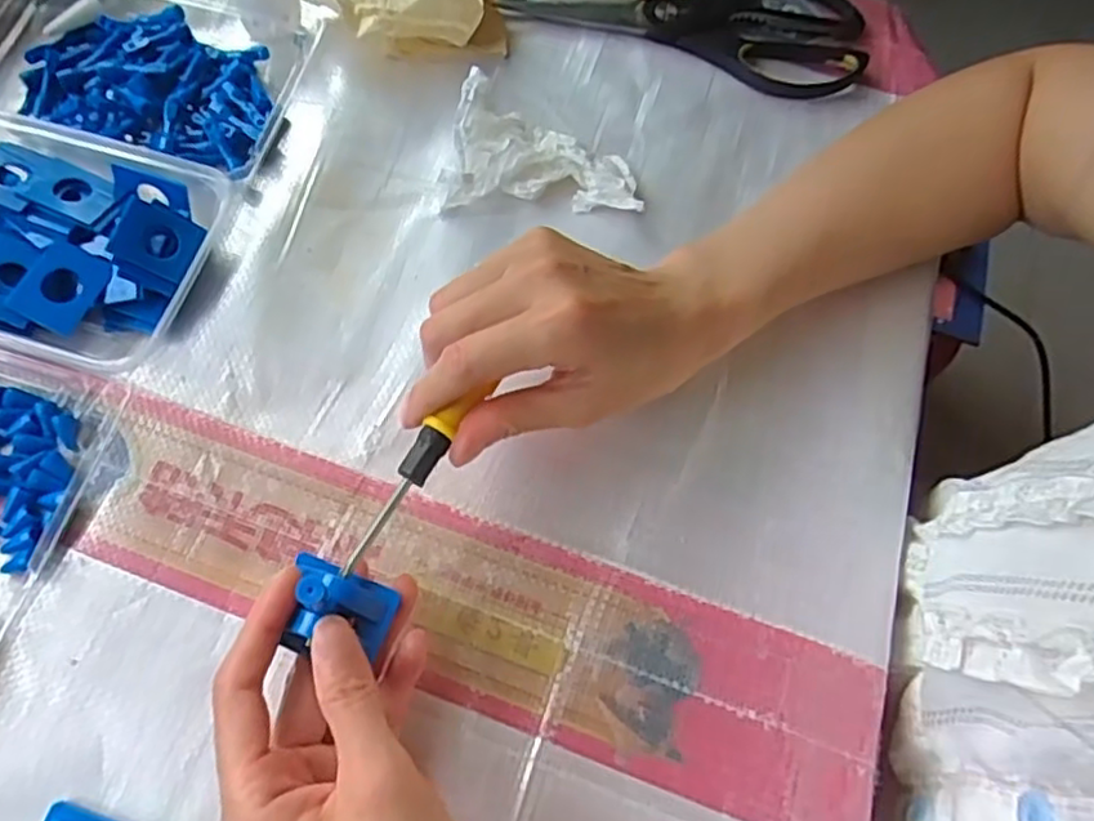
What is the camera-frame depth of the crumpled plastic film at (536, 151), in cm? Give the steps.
Opposite edges: (440, 203), (644, 202)
True size across the line of sight ~ 10.5 cm
Size in pixels = sqrt((644 - 440)**2 + (203 - 202)**2) = 204 px
Focal length ~ 790 px
Distance = focal length * true size / size in pixels = 790 * 10.5 / 204 = 40.7 cm
